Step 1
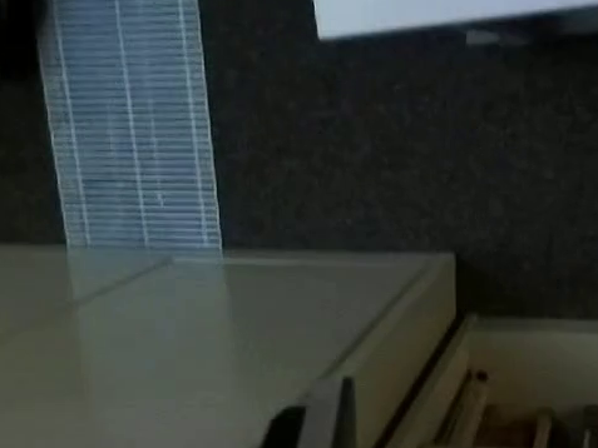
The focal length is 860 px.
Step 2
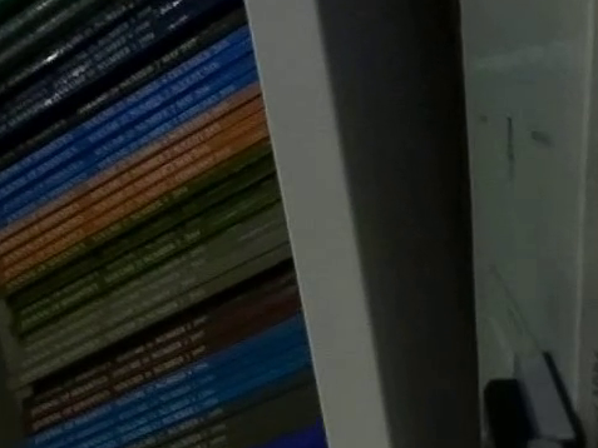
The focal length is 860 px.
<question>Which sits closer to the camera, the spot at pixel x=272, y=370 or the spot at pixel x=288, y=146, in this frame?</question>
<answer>The spot at pixel x=288, y=146.</answer>
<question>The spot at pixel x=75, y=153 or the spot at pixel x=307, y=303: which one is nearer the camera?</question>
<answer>The spot at pixel x=307, y=303.</answer>
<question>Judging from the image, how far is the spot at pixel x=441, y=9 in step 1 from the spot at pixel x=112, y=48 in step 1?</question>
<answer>Approx. 1.01 metres.</answer>
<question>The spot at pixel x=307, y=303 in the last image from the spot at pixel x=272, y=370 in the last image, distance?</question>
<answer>Approx. 0.15 metres.</answer>
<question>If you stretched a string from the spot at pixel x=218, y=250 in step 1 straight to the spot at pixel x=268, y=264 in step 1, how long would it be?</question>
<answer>Approx. 0.17 metres.</answer>
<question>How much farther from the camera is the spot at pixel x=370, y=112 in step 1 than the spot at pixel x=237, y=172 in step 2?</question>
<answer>0.92 metres.</answer>
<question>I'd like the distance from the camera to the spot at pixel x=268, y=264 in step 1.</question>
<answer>Approx. 1.36 metres.</answer>
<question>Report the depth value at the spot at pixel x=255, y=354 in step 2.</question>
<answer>Approx. 0.45 metres.</answer>
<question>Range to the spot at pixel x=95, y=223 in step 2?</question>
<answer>Approx. 0.48 metres.</answer>
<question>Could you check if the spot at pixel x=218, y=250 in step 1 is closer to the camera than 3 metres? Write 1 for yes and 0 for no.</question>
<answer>1</answer>
